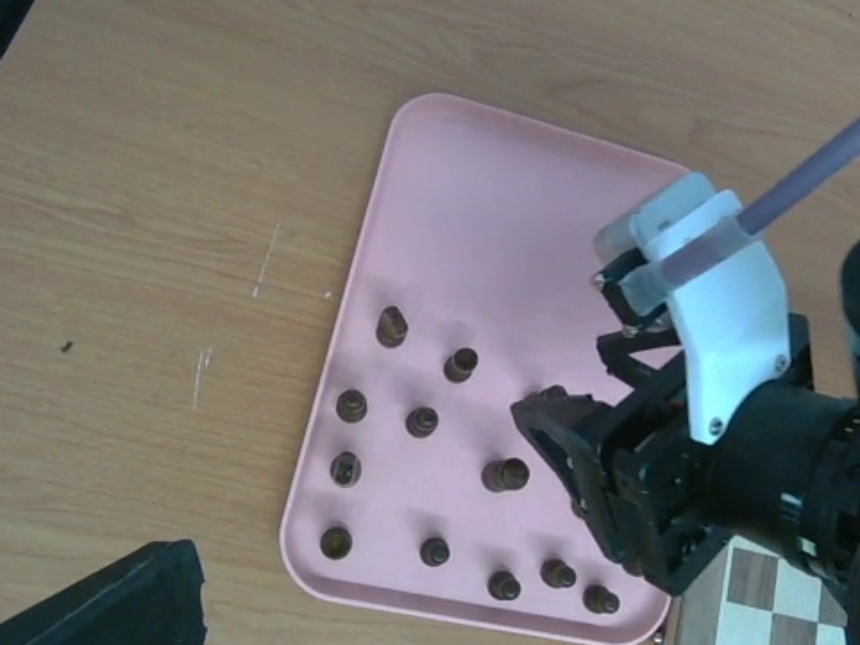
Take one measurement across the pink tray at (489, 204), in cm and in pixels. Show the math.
True span ~ 30.7 cm
Edge pixels: (465, 621), (548, 126)
Apparent span = sqrt((548 - 465)**2 + (621 - 126)**2) = 502 px
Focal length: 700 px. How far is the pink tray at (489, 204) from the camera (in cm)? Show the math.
Depth = focal length * true span / apparent span = 700 * 30.7 / 502 = 42.8 cm
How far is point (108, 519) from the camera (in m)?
0.352
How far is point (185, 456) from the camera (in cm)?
36.8
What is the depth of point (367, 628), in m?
0.369
